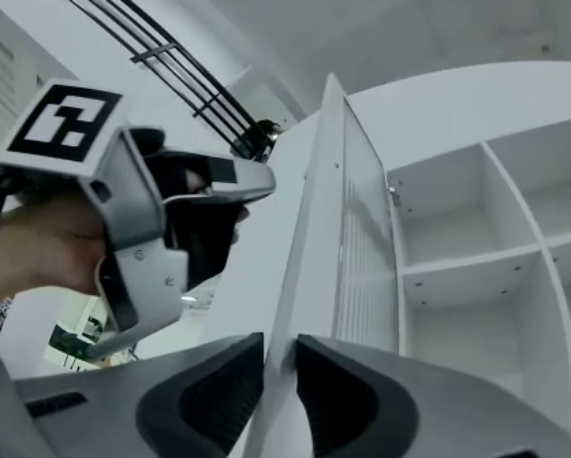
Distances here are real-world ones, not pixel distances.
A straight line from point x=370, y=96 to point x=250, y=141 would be 1.46 meters long.
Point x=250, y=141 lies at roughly 2.43 meters from the camera.
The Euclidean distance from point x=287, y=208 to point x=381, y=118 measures 0.88 meters.
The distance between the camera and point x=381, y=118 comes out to 1.22 meters.
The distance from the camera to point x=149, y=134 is 0.10 meters.
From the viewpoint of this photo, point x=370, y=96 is 1.55 meters away.
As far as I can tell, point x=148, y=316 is 0.09 meters from the camera.
